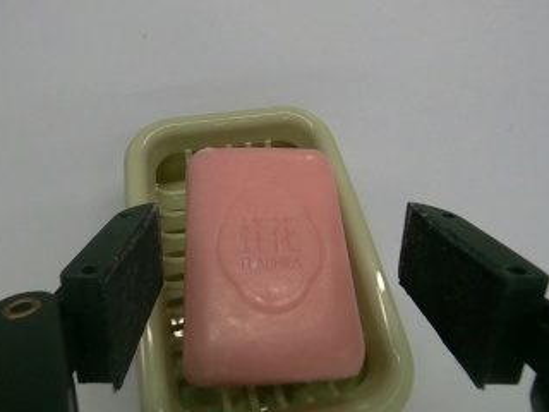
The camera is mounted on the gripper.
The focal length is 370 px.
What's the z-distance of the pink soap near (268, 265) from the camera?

11.0 cm.

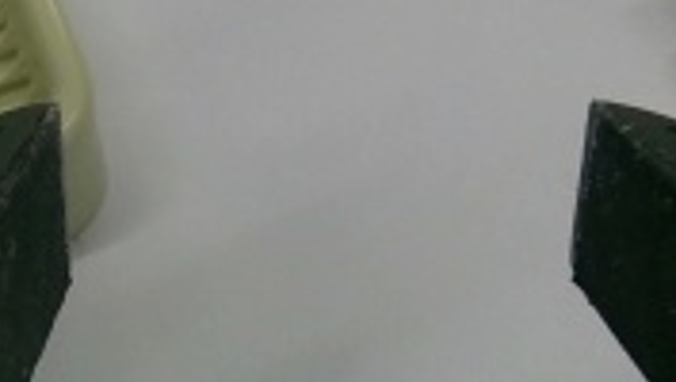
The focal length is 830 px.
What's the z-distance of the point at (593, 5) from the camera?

24.9 cm.

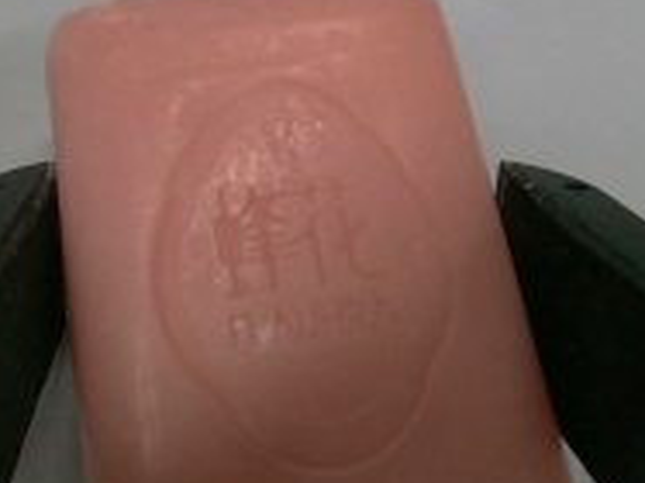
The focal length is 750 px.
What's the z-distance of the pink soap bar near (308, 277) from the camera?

8.1 cm.

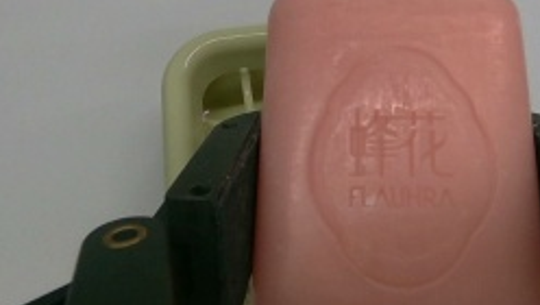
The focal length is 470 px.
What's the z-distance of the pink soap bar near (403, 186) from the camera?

7.8 cm.

